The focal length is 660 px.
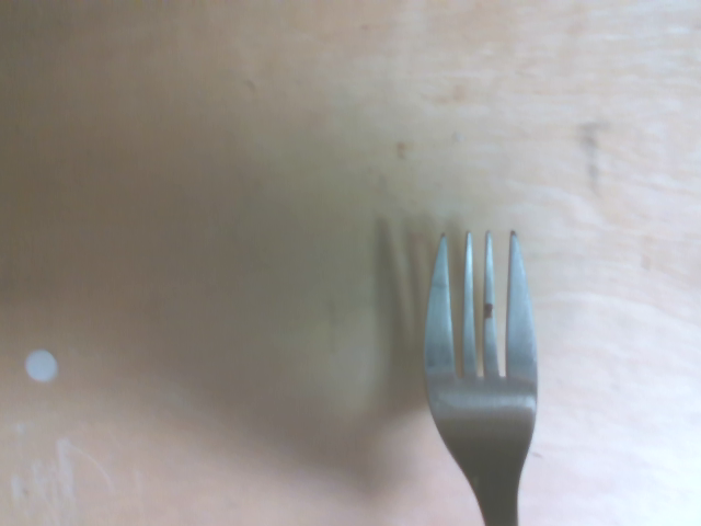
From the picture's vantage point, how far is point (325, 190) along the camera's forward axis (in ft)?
0.586

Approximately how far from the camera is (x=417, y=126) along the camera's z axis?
17.9 cm

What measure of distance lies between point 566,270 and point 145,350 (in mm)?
114

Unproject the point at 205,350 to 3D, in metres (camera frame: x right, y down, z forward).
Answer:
(-0.039, 0.025, 0.178)

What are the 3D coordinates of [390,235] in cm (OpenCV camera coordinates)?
(1.0, -0.6, 17.8)

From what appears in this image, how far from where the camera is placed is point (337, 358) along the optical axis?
177mm

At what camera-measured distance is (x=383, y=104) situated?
17.9 cm

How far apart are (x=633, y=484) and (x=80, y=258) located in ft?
0.519

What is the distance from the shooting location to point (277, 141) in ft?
0.587

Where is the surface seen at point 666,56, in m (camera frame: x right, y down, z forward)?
(0.084, -0.053, 0.179)

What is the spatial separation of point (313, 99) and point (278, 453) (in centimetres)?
9.5

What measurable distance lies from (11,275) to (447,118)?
4.85 inches

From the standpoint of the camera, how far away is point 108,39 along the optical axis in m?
0.179

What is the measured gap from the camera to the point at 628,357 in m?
0.178

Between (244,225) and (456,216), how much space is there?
0.057 m

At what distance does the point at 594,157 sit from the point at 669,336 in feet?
0.170

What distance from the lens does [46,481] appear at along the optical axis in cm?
17.7

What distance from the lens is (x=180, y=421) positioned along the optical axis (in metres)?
0.177
